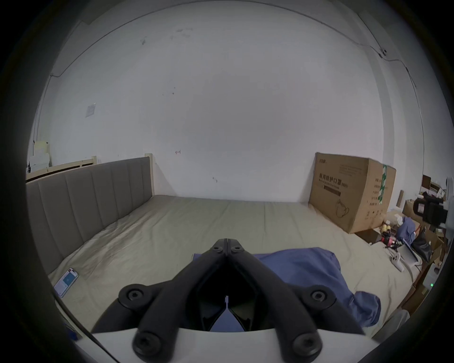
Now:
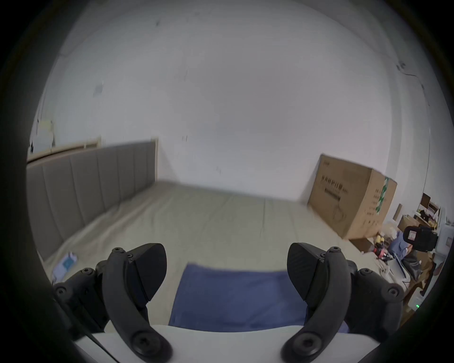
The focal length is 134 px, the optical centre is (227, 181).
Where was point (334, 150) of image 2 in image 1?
[328, 146]
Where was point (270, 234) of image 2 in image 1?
[272, 238]
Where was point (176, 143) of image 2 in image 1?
[170, 156]
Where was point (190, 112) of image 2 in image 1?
[182, 124]
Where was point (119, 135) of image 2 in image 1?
[114, 152]
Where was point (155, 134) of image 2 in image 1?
[148, 151]
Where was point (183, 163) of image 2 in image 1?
[178, 176]
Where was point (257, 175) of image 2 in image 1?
[254, 181]
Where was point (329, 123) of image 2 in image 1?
[320, 120]
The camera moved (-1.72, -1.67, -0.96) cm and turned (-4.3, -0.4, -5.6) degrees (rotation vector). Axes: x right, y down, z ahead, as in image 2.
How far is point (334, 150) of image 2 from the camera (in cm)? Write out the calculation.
In image 1: (328, 146)
Lens distortion: too large to triangulate
Estimated depth ≈ 103.1 cm
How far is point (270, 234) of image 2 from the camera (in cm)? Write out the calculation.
In image 1: (272, 238)
Lens distortion: too large to triangulate
Estimated depth ≈ 65.9 cm
